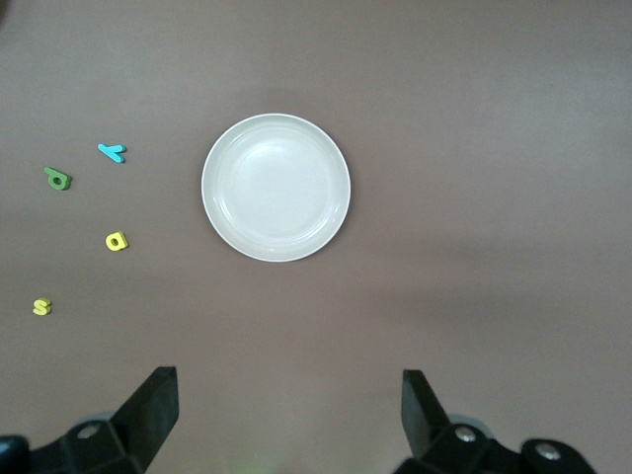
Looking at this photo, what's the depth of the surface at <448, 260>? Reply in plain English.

It's 21.8 inches away.

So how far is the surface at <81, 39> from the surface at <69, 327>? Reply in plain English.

Estimated: 16.3 inches.

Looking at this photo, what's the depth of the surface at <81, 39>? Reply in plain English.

Estimated at 19.4 inches.

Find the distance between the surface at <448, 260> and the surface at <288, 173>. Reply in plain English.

~10.3 inches

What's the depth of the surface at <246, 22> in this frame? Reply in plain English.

Close to 19.2 inches.

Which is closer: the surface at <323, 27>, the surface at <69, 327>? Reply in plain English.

The closer one is the surface at <323, 27>.

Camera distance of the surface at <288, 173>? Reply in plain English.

The depth is 20.7 inches.

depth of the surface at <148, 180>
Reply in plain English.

Its depth is about 21.0 inches.

